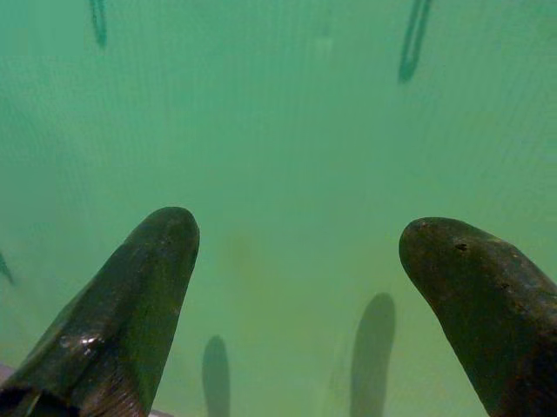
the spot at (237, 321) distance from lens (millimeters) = 197
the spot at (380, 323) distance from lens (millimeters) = 170
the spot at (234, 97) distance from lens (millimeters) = 138
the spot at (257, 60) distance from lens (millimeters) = 129
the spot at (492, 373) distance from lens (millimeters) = 70
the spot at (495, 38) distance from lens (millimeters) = 107
